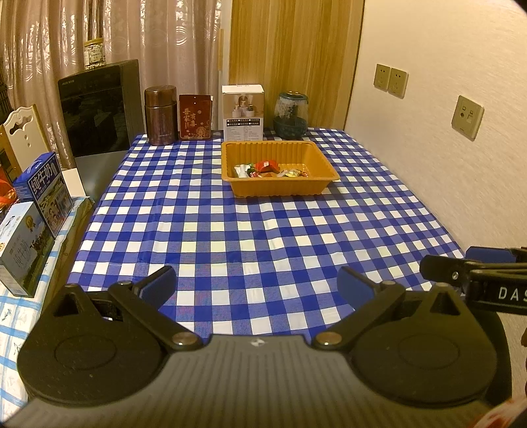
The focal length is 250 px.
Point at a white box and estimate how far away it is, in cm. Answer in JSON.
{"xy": [242, 100], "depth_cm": 72.5}
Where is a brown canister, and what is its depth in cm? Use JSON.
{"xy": [160, 98], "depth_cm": 68.8}
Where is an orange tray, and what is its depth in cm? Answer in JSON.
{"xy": [300, 155], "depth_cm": 71.1}
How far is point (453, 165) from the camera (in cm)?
47.6
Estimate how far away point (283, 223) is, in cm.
51.6
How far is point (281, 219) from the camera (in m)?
0.523
